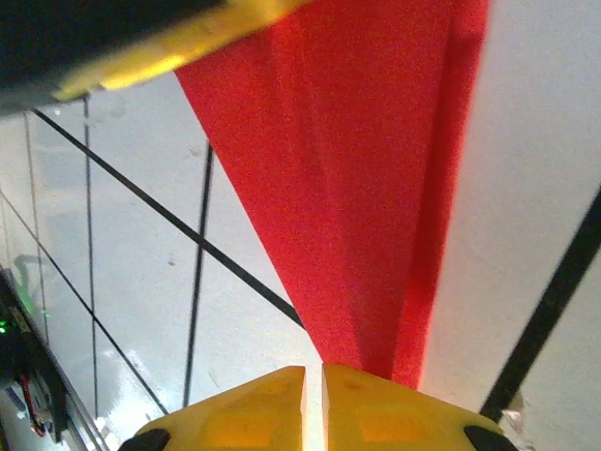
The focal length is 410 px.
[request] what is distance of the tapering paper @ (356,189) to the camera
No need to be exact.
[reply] Around 0.09 m.
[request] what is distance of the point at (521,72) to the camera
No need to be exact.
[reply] Around 0.07 m.
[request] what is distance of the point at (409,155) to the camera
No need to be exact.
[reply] Around 0.08 m.
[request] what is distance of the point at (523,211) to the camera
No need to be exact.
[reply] Around 0.07 m.
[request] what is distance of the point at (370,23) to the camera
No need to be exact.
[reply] Around 0.08 m.
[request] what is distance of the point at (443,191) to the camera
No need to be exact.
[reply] Around 0.08 m.
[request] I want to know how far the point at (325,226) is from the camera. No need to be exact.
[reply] Around 0.10 m.
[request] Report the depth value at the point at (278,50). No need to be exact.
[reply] Around 0.10 m.
